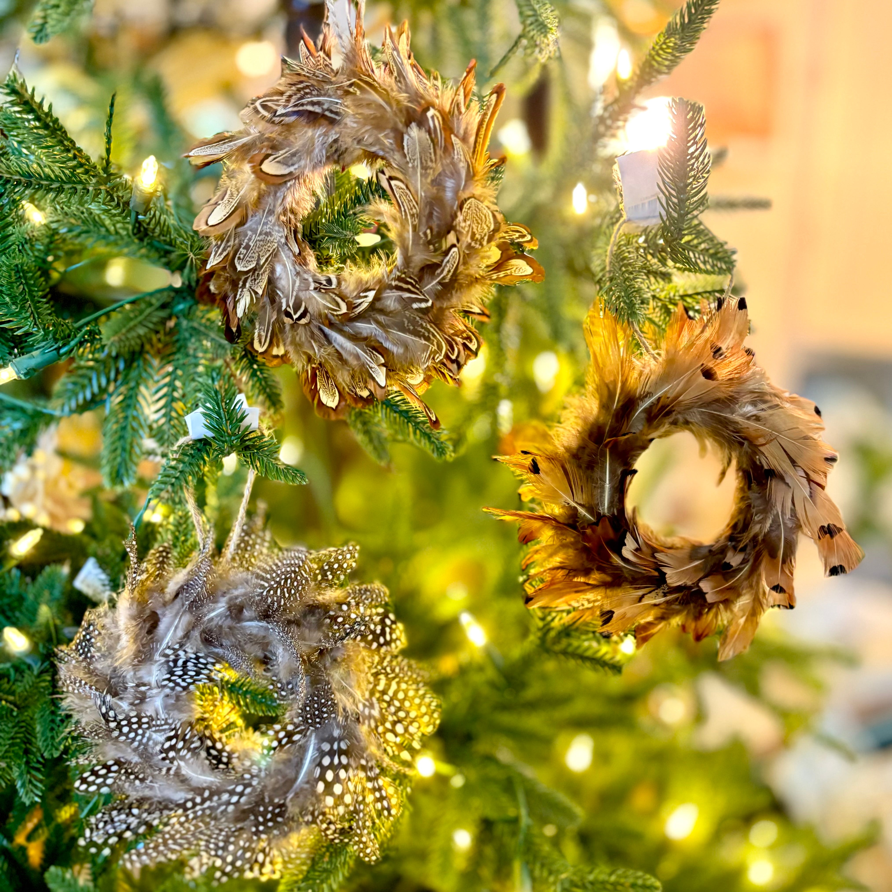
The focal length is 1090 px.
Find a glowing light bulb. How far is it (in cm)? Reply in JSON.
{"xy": [603, 53], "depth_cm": 38.3}
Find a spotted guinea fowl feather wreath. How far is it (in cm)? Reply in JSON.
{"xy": [238, 735], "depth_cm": 27.7}
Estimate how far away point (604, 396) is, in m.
0.265
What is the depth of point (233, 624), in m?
0.276
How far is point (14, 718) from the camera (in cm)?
28.1
